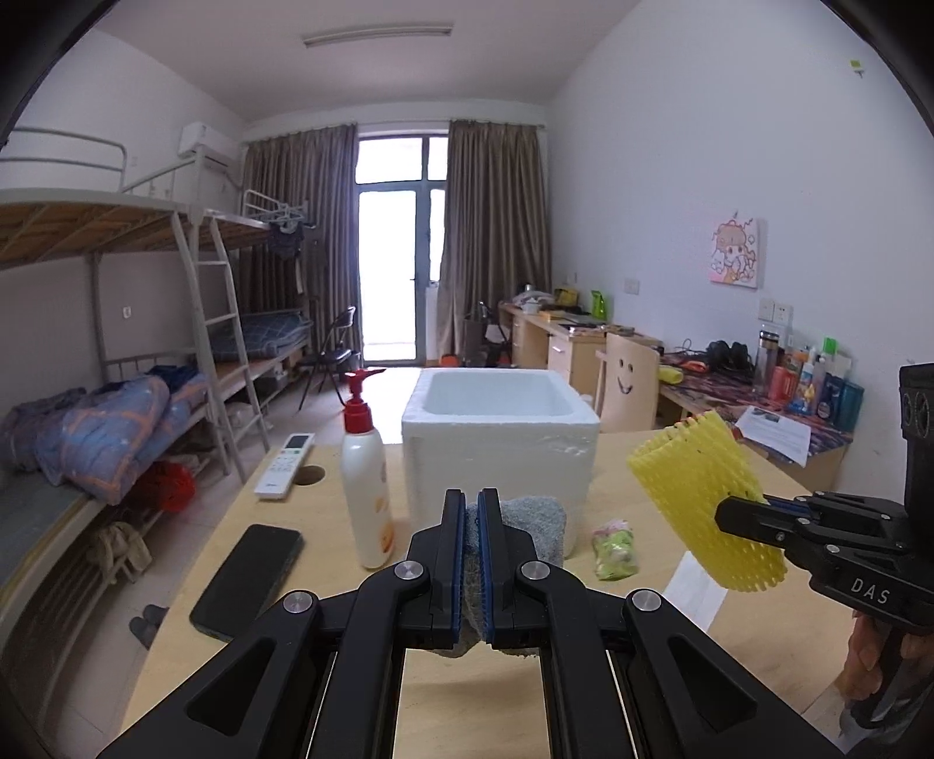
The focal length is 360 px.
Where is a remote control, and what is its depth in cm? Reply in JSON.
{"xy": [274, 486], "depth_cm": 43.6}
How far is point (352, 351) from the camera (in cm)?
294.8
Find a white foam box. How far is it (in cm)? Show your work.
Location: (517, 433)
Edges: (402, 437), (592, 469)
Span in the image = sqrt((592 - 402)**2 + (469 - 437)**2) = 193 px
Real span ~ 17.1 cm
Distance from the camera = focal length * real span / span in the image = 360 * 17.1 / 193 = 31.9 cm
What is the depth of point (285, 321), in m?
3.071
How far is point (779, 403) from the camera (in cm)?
83.6
